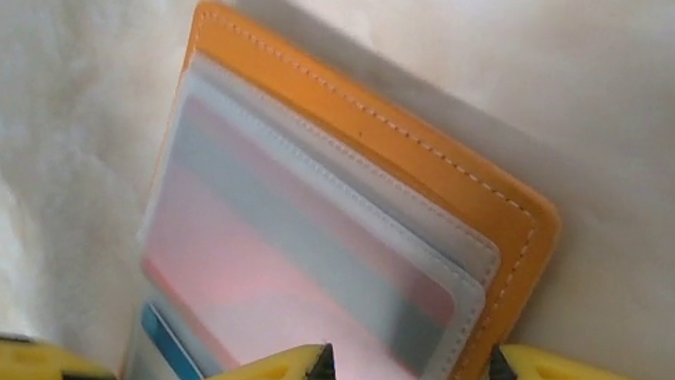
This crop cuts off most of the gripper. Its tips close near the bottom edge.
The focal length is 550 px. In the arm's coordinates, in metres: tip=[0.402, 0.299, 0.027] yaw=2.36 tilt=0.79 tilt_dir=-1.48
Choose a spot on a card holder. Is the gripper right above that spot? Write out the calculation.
Card holder: pixel (316, 216)
Where the gripper would land: (427, 365)
Gap right in the image ≈ -0.025 m
Gap up in the image ≈ 0.026 m
Image right, in the arm's axes = (cos(yaw), sin(yaw)) = (cos(2.36), sin(2.36)) = (-0.710, 0.704)
Image up, in the arm's axes = (-sin(yaw), cos(yaw)) = (-0.704, -0.710)
Move = gap right × image right + gap up × image up = -0.025 × (-0.710, 0.704) + 0.026 × (-0.704, -0.710) = (-0.001, -0.036) m
Target = tip + move = (0.402, 0.299) + (-0.001, -0.036) = (0.401, 0.263) m
Length of the move = √((-0.001)² + (-0.036)²) = 0.036 m
Lined up (within 0.02 m)? 0.036 ≥ 0.02, so no
